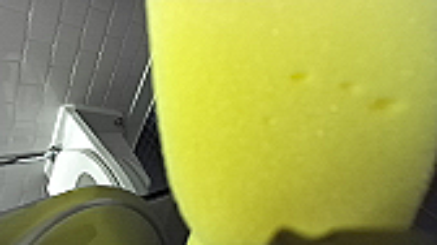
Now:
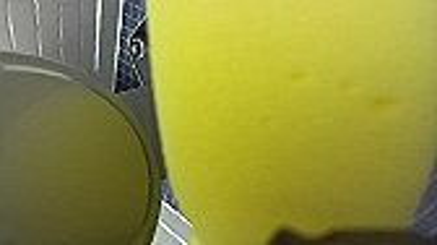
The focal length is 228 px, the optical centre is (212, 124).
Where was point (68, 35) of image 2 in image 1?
[116, 82]
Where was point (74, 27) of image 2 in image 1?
[123, 76]
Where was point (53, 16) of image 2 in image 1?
[109, 66]
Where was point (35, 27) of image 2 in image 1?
[92, 72]
